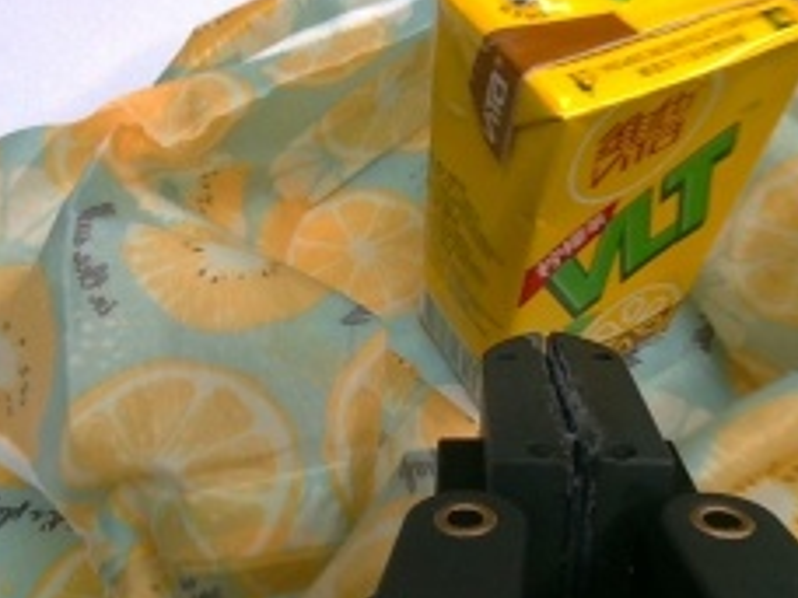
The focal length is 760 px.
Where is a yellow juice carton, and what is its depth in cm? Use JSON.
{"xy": [621, 54], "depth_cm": 13.7}
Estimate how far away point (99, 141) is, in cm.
17.5
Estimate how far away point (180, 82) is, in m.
0.184
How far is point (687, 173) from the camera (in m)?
0.164
